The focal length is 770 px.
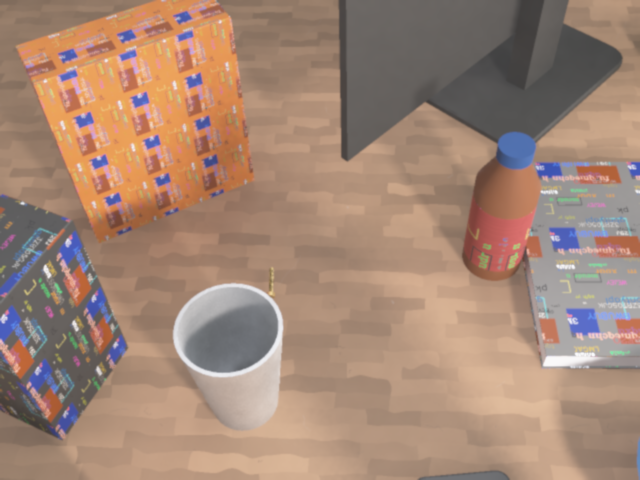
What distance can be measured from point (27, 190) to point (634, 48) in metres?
0.718

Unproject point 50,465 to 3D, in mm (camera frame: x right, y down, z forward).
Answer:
(-217, 181, 618)

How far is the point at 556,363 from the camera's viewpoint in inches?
25.77

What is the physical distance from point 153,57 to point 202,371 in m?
0.270

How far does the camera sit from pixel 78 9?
1.013 metres

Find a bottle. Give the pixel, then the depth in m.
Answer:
(502, 209), 0.640 m

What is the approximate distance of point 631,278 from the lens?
688 millimetres

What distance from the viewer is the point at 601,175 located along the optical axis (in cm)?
76.7

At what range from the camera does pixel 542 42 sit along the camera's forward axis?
83.1 centimetres

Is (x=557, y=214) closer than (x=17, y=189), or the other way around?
(x=557, y=214)

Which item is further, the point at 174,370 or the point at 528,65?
the point at 528,65

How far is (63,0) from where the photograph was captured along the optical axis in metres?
1.027

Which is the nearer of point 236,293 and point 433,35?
point 236,293

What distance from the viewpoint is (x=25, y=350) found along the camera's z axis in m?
0.544

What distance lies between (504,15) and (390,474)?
1.555 ft

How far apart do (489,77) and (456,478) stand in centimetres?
48.0

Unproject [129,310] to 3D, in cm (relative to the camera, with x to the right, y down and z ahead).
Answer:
(-17.6, 6.5, 71.0)

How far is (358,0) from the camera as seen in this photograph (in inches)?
23.37

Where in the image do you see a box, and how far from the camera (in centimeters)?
[50, 320], 56.1 centimeters
